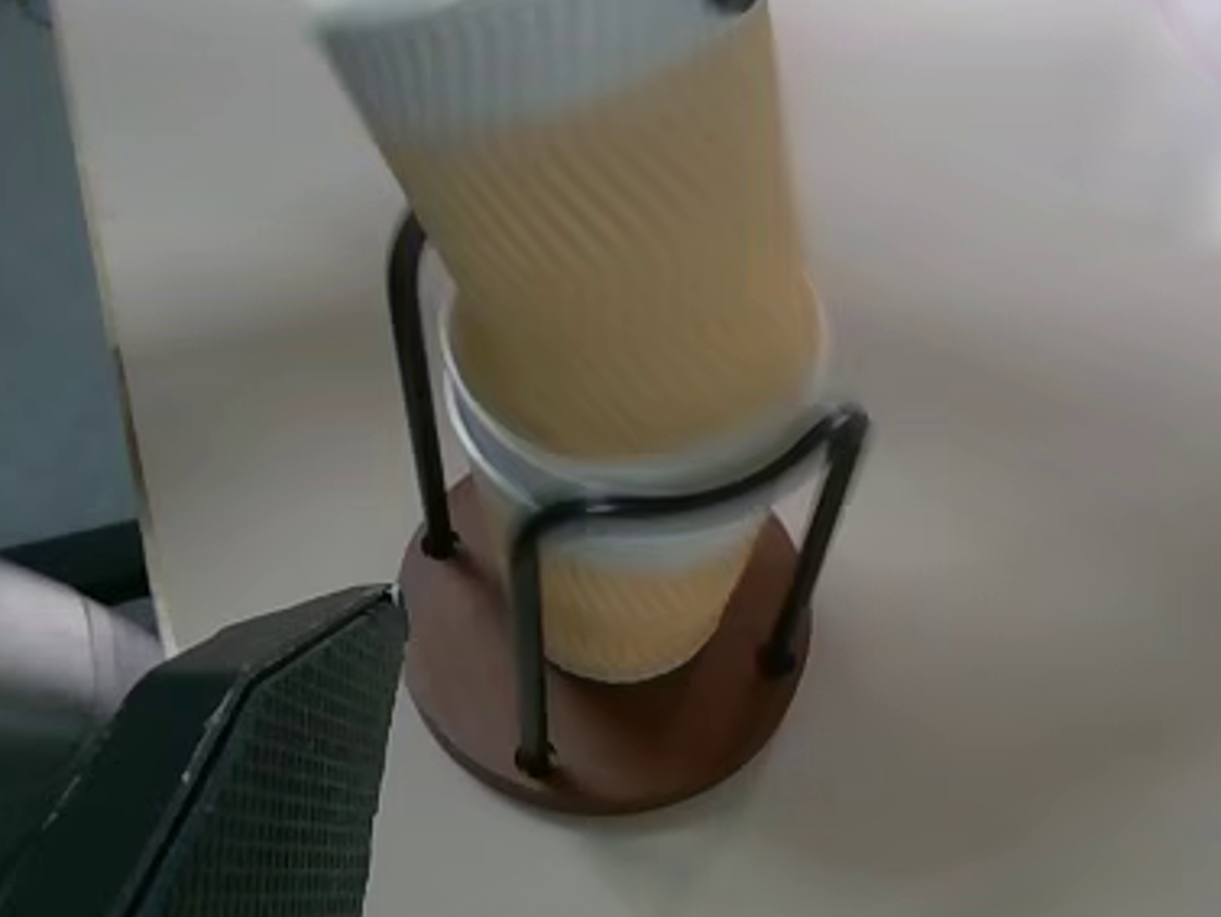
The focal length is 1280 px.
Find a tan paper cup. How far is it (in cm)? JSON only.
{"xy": [571, 118], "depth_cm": 17.0}
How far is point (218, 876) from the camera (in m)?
0.067
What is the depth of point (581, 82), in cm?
16.6
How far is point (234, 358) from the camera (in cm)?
36.0
